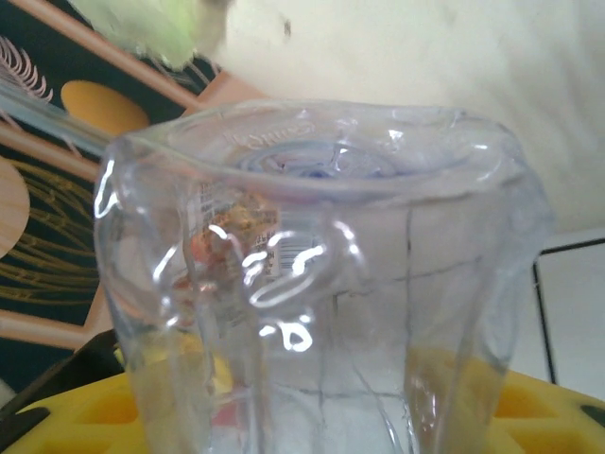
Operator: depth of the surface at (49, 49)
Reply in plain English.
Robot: The estimated depth of the surface at (49, 49) from the camera is 658 mm.
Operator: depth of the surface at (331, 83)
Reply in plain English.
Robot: The estimated depth of the surface at (331, 83) from the camera is 144 mm.
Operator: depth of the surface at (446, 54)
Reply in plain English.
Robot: The estimated depth of the surface at (446, 54) from the camera is 125 mm.
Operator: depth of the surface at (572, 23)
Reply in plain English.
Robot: The estimated depth of the surface at (572, 23) from the camera is 118 mm.
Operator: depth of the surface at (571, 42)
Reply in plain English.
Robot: The estimated depth of the surface at (571, 42) from the camera is 124 mm.
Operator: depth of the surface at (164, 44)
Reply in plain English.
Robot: The estimated depth of the surface at (164, 44) from the camera is 151 mm.
